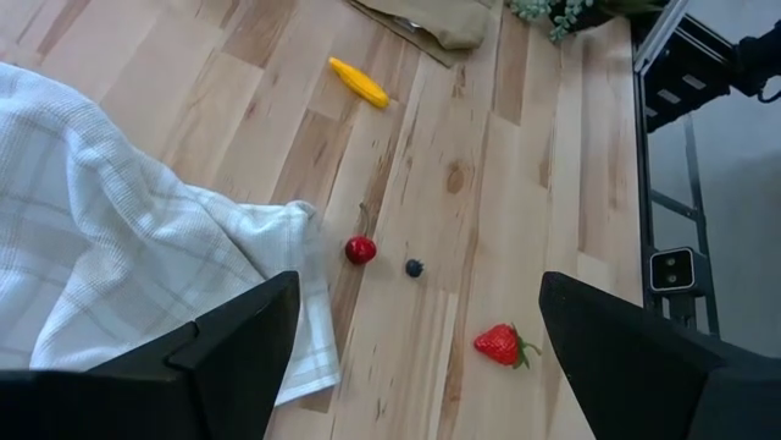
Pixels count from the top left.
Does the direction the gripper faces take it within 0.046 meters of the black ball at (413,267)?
No

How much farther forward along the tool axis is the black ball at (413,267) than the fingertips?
0.20 meters

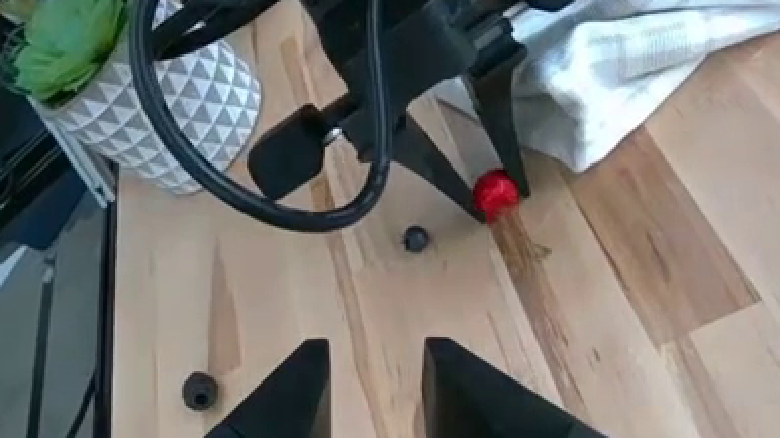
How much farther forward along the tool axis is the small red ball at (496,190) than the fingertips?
0.23 meters

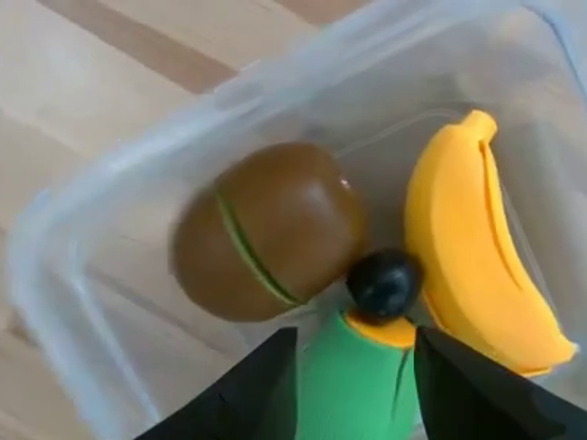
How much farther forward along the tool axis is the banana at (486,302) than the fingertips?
0.05 meters

